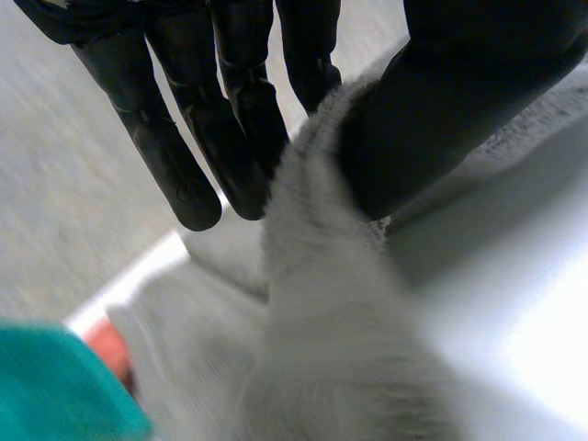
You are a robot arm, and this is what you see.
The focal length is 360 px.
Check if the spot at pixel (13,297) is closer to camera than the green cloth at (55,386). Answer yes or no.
No
